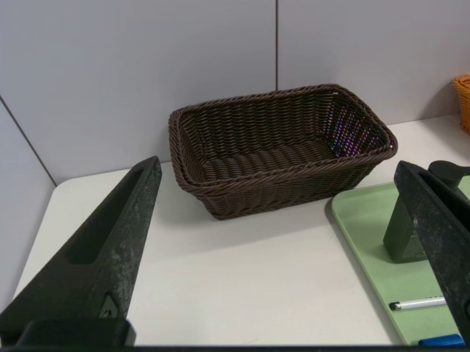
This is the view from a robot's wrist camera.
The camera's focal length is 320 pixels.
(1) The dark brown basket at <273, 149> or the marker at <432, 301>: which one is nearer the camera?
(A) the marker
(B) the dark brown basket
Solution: A
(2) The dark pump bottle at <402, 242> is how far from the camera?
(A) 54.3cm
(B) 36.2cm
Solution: B
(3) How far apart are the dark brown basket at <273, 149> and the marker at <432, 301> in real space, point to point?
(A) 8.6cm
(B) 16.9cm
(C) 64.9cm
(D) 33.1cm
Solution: D
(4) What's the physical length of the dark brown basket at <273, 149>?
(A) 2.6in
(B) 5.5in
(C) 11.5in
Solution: C
